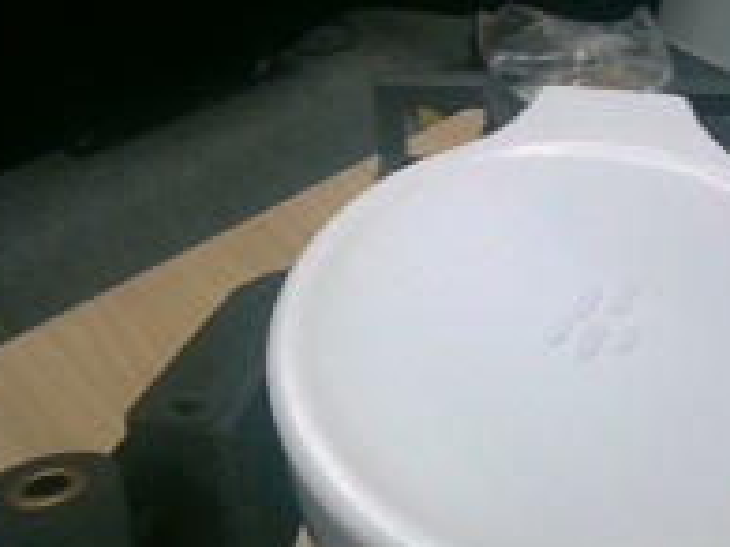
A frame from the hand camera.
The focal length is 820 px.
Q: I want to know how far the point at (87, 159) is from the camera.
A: roughly 175.3 centimetres
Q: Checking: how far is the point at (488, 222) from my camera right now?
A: roughly 8.4 centimetres
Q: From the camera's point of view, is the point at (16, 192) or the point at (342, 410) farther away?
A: the point at (16, 192)
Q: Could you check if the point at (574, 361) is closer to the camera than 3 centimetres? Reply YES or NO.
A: NO
